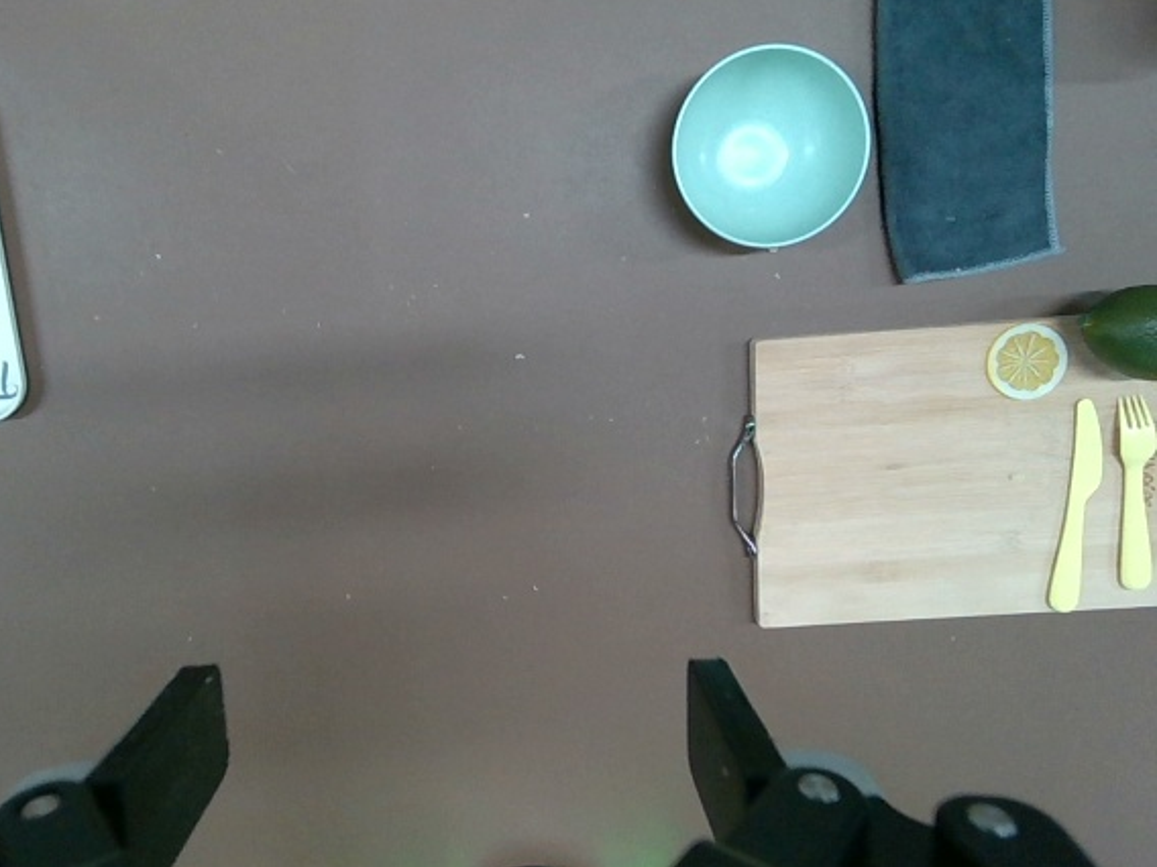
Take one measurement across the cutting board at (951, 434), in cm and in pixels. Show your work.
Physical span ~ 23.4 cm
Endpoints: (946, 328), (962, 615)
Span in pixels = sqrt((962 - 946)**2 + (615 - 328)**2) = 287 px
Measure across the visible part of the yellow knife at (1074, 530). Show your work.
Physical span ~ 16.5 cm
Endpoints: (1063, 612), (1093, 408)
Span in pixels = sqrt((1093 - 1063)**2 + (612 - 408)**2) = 206 px
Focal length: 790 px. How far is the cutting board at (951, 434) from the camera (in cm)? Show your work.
Distance from the camera = focal length * physical span / span in pixels = 790 * 23.4 / 287 = 64.4 cm
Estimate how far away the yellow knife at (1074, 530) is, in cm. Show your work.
Distance from the camera = focal length * physical span / span in pixels = 790 * 16.5 / 206 = 63.3 cm
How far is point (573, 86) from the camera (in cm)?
57.9
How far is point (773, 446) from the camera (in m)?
0.61
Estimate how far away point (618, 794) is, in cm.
68.4
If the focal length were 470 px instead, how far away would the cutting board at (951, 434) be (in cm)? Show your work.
Distance from the camera = focal length * physical span / span in pixels = 470 * 23.4 / 287 = 38.3 cm
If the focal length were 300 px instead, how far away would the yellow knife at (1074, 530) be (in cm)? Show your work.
Distance from the camera = focal length * physical span / span in pixels = 300 * 16.5 / 206 = 24.0 cm
